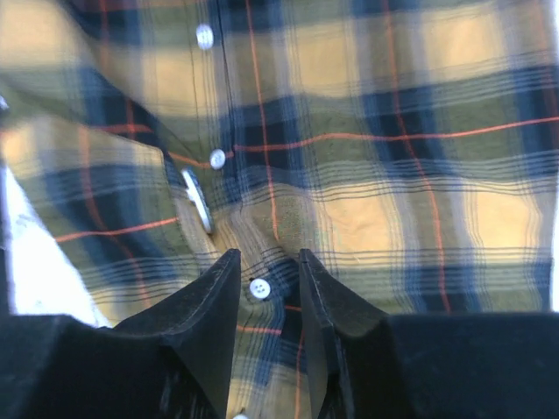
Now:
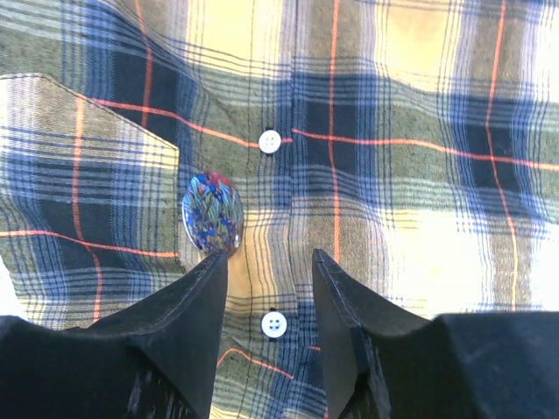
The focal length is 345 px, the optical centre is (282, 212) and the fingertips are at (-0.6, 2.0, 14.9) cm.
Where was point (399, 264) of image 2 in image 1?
[328, 226]
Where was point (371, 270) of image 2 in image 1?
[303, 232]
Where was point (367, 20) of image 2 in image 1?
[280, 57]
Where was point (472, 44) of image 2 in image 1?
[369, 52]
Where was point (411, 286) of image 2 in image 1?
[339, 241]
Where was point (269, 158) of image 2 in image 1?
[219, 171]
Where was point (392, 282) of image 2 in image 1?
[322, 240]
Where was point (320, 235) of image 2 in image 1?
[263, 215]
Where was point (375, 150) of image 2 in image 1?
[302, 148]
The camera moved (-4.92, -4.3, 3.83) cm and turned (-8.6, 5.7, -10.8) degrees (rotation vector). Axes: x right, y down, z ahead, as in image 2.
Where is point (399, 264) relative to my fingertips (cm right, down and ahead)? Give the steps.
Match in image 1: (328, 226)
Lens distortion: small
Without the rotation = (328, 226) rotated by (8.6, -5.7, 10.8) degrees = (295, 180)
Shift in x = 295 − 399 = -104 px
Pixels from centre = 295 − 282 = 13 px
Depth = (focal length × move right − pixels from centre × move ahead) ÷ shift = (345 × (-4.92) − 13 × 3.83) ÷ (-104) = (-1697.4 − 49.79) ÷ (-104) = -1747.19 ÷ (-104) = 16.8 cm
Right of the camera = (x − centre x) × depth ÷ focal length = (399 − 282) × 16.8 ÷ 345 = 5.7 cm
Down from the camera = (y − centre y) × depth ÷ focal length = (264 − 212) × 16.8 ÷ 345 = 2.5 cm
Offset = (right, down, depth) − fingertips = (5.7, 2.5, 16.8) − (-0.6, 2.0, 14.9) = (6.3, 0.5, 1.9) cm
Between the fingers? no
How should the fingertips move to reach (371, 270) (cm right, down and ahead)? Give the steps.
Match in image 1: (303, 232)
Lens distortion: small
Without the rotation = (303, 232) rotated by (8.6, -5.7, 10.8) degrees = (270, 181)
Shift in x = 270 − 371 = -101 px
Pixels from centre = 270 − 282 = -12 px
Depth = (focal length × move right − pixels from centre × move ahead) ÷ shift = (345 × (-4.92) − (-12) × 3.83) ÷ (-101) = (-1697.4 − (-45.96)) ÷ (-101) = -1651.44 ÷ (-101) = 16.4 cm
Right of the camera = (x − centre x) × depth ÷ focal length = (371 − 282) × 16.4 ÷ 345 = 4.2 cm
Down from the camera = (y − centre y) × depth ÷ focal length = (270 − 212) × 16.4 ÷ 345 = 2.8 cm
Offset = (right, down, depth) − fingertips = (4.2, 2.8, 16.4) − (-0.6, 2.0, 14.9) = (4.8, 0.8, 1.5) cm
Between the fingers? maybe
